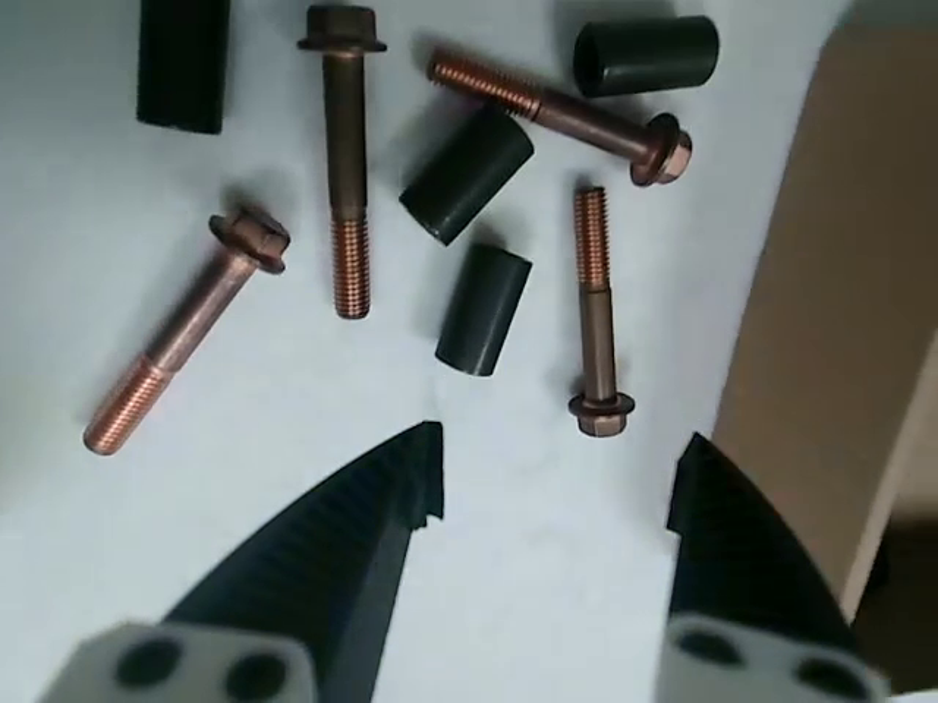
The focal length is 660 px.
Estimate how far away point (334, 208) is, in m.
0.165
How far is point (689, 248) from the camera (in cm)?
21.1
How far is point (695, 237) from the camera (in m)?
0.211
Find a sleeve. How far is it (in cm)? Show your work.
Location: (484, 303)
Endpoints: (459, 371), (503, 250)
Size in the image = sqrt((503 - 459)**2 + (371 - 250)**2) = 129 px
Physical size ~ 3.5 cm
Distance = focal length * physical size / size in the image = 660 * 3.5 / 129 = 17.9 cm
